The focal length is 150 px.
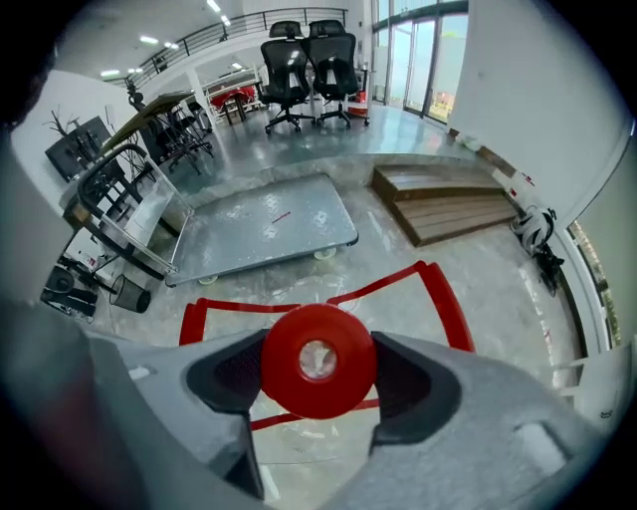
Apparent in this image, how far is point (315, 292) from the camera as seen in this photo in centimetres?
75.7

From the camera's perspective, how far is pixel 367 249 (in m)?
0.875

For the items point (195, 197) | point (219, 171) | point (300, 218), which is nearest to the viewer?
point (300, 218)

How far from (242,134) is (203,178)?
1.243 metres

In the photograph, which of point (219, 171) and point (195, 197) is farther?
point (219, 171)

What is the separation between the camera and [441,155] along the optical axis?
103.5 cm

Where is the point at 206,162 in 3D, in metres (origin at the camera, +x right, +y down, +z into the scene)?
(-1.189, -0.995, 1.189)

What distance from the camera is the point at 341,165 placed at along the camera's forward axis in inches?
39.57

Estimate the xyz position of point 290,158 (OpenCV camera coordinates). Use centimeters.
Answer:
(-22.3, -72.4, 96.8)

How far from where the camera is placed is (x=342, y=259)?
0.849 metres

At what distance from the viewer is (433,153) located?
1.045 metres

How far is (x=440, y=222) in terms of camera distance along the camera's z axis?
2.750ft

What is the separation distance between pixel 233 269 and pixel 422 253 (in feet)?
3.489

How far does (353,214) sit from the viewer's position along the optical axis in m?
1.032

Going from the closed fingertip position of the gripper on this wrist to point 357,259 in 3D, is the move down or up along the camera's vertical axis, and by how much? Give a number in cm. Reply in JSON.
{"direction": "up", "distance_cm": 4.6}

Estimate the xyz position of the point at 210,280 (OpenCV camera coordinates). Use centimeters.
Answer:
(-67.1, 13.5, 79.3)

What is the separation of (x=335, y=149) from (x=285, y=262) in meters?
0.937

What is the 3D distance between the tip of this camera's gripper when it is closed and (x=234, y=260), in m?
0.694

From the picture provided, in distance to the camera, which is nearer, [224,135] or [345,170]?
[345,170]

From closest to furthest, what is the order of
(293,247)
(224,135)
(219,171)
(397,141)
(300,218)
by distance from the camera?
(293,247), (300,218), (219,171), (397,141), (224,135)

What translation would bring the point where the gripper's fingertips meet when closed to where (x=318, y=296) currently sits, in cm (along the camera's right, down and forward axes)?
(-0.7, 13.9, 63.8)

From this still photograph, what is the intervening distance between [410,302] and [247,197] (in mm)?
1176

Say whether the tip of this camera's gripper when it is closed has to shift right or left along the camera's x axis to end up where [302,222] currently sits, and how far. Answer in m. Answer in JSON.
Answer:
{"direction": "left", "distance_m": 0.089}

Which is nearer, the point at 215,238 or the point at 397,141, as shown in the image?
the point at 215,238

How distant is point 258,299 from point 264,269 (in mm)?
178

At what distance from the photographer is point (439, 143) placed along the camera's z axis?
125.5 cm

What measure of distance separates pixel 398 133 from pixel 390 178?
3.309 ft
